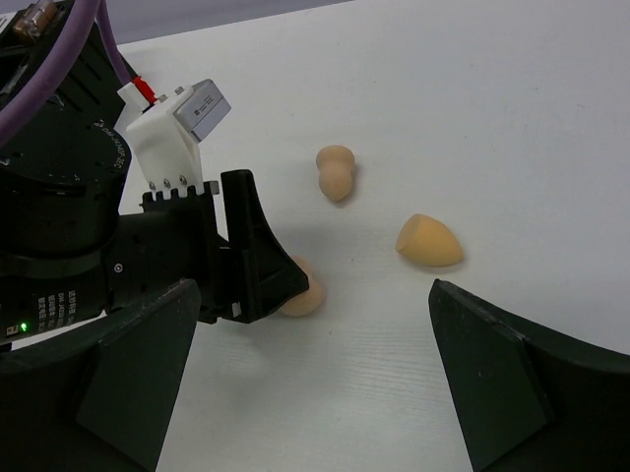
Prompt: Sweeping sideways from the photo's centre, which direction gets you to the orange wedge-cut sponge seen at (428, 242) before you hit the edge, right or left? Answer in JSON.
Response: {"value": "right"}

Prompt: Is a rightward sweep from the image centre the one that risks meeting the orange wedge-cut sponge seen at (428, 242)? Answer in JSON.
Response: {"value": "yes"}

